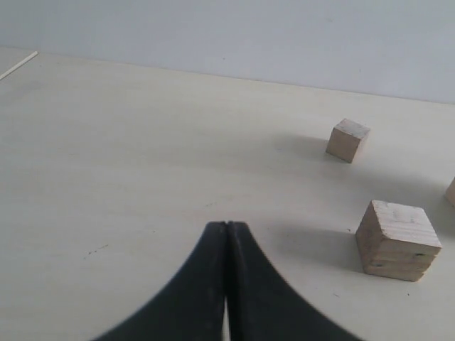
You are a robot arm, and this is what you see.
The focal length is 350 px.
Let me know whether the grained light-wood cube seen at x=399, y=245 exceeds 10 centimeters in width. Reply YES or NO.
NO
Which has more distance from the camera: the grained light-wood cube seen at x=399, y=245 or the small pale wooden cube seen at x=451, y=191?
small pale wooden cube
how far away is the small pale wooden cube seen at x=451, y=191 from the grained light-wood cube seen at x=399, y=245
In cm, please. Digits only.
18.2
